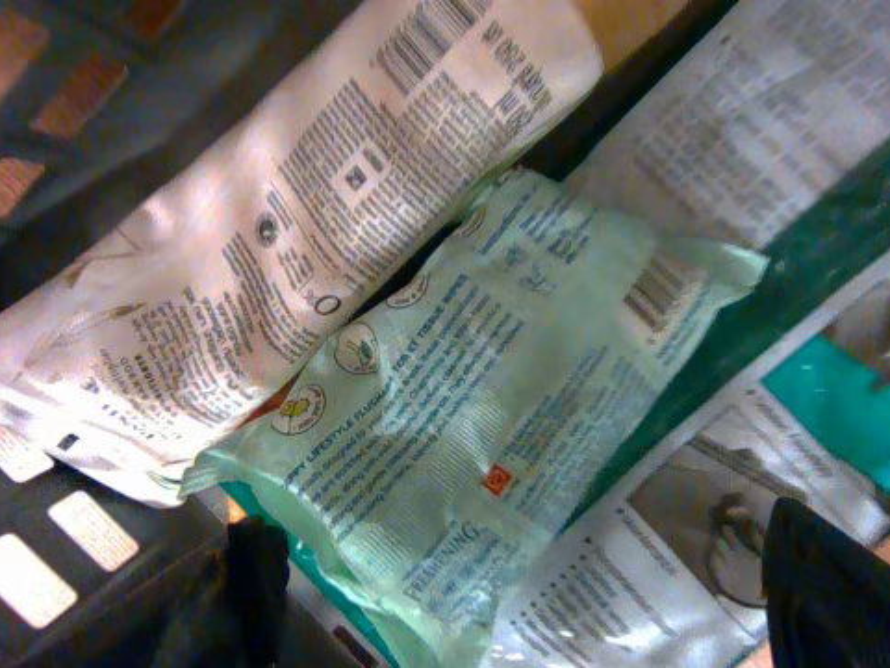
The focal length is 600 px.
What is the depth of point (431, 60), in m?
0.13
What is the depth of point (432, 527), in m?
0.13
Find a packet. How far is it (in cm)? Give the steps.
Position in the image: (462, 407)
Opposite edges: (325, 573), (606, 212)
Size in pixels = √((606 − 325)² + (573 − 212)²) = 457 px
Real size ≈ 10.2 cm
Distance = focal length × real size ÷ size in pixels = 600 × 10.2 ÷ 457 = 13.4 cm
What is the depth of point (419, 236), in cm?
14.1
